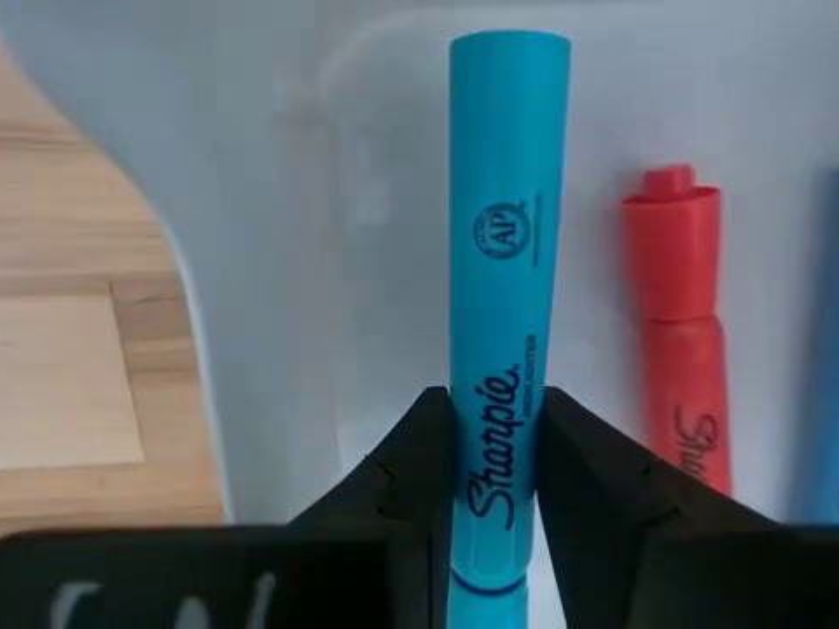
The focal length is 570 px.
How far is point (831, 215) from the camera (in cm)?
11.6
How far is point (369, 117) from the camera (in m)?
0.11
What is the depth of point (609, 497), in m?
0.07
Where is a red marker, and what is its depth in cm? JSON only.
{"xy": [672, 212], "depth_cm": 10.4}
